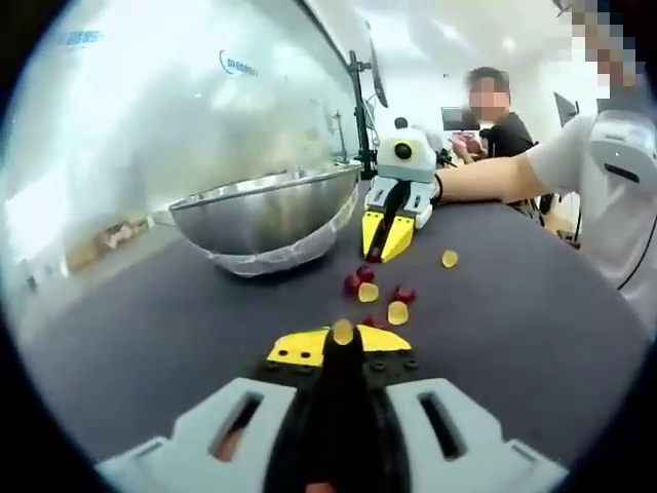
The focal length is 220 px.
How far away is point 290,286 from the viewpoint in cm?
19.3

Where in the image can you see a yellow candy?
(343,331)

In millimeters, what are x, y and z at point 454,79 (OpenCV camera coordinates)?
(1967, -2637, 2444)

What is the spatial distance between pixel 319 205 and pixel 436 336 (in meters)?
0.117

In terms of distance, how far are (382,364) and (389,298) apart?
0.278 ft

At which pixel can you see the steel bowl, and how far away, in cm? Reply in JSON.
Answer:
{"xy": [269, 210], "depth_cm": 13.4}

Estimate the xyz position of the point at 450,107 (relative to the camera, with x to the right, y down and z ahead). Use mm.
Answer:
(1619, -1858, 2324)

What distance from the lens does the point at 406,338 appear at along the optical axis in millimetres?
118

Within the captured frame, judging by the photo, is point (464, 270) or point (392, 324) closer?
point (392, 324)

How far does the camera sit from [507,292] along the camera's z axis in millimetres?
131

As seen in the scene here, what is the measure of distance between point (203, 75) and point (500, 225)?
2.823 feet

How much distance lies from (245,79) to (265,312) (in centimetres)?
89.9

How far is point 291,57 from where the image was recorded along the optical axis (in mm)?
938

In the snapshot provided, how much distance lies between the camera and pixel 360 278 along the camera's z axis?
0.574ft

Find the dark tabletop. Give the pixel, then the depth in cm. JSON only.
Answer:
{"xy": [513, 308], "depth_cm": 11.3}

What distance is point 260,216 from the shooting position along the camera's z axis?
5.26 inches

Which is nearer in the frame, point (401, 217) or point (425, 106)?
point (401, 217)

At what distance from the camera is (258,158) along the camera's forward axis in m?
0.837

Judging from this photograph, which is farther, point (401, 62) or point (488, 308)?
point (401, 62)

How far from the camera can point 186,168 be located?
49.4 centimetres
